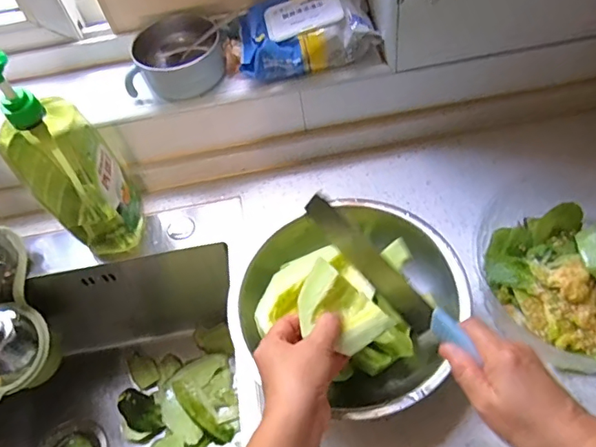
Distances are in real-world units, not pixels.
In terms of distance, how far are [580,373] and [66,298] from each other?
709mm

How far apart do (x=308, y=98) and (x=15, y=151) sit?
347 mm

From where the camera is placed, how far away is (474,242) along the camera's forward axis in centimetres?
60.9

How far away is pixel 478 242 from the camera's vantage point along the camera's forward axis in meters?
0.609

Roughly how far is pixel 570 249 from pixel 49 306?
72.4 centimetres

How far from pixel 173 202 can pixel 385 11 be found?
0.377 meters

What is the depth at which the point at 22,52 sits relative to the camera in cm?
66.3

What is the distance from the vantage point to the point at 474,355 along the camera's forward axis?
39.0 centimetres

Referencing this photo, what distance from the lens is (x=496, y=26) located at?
27.38 inches

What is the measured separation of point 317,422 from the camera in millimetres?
366

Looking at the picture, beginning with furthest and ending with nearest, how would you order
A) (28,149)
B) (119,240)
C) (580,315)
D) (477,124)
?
1. (477,124)
2. (119,240)
3. (28,149)
4. (580,315)

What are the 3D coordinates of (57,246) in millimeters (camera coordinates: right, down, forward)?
(-331, 31, 710)

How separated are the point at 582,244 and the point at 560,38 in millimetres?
296

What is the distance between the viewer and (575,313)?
530 mm

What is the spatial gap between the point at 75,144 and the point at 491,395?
1.531 ft

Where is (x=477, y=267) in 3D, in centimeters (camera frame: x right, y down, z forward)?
(21.3, 5.2, 60.1)

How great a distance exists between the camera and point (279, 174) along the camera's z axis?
727 millimetres

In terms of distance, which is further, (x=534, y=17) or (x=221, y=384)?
(x=221, y=384)

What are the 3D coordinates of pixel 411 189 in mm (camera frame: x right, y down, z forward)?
(154, -47, 687)

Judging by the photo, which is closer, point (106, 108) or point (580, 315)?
point (580, 315)

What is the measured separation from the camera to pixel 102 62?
702 mm

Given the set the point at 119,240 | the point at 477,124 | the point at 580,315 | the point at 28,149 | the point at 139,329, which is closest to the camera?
the point at 580,315

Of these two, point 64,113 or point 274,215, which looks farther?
point 274,215
